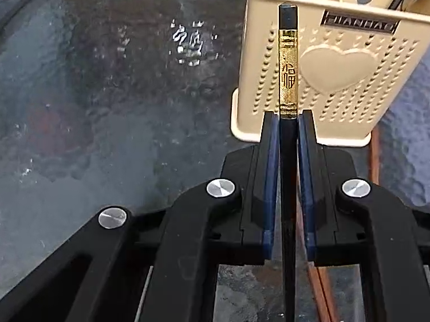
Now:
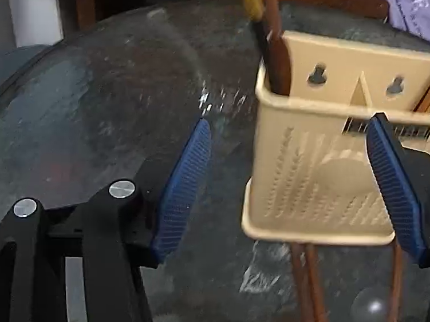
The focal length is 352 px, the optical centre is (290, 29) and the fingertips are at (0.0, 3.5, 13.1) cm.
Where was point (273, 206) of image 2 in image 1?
[261, 102]
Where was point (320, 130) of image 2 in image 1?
[302, 20]
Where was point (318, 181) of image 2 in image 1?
[301, 72]
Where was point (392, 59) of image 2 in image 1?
out of view
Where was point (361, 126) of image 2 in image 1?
[336, 18]
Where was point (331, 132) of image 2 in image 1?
[311, 23]
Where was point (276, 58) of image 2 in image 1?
out of view
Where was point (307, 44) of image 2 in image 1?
out of view
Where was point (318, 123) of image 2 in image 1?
[300, 12]
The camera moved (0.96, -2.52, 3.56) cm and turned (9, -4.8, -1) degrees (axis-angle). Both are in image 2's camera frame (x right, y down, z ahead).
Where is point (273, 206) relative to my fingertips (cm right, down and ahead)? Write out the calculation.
Match in image 1: (261, 102)
Lens distortion: too large to triangulate
Depth ≈ 22.9 cm
Right of the camera ≈ -1.2 cm
Down from the camera ≈ 12.7 cm
Offset = (right, down, depth) - fingertips = (-1.2, 12.7, 22.9) - (0.0, 3.5, 13.1) = (-1.2, 9.2, 9.8) cm
Between the fingers? no
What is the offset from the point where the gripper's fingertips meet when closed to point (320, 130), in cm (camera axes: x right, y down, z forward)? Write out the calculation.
Match in image 1: (302, 20)
Lens distortion: small
Without the rotation = (302, 20) rotated by (-9, 4.8, 1) degrees = (332, 76)
Disparity in y = 76 - 130 = -54 px
Pixels from centre = 76 - 29 = 47 px
Depth = (focal length · move down - pixels from centre · move ahead) / disparity = (352 · (-2.52) - 47 · 3.56) / (-54) = (-887.04 - 167.32) / (-54) = -1054.36 / (-54) = 19.5 cm
Right of the camera ≈ 1.8 cm
Down from the camera ≈ 5.7 cm
Offset = (right, down, depth) - fingertips = (1.8, 5.7, 19.5) - (0.0, 3.5, 13.1) = (1.8, 2.2, 6.4) cm
Between the fingers? no
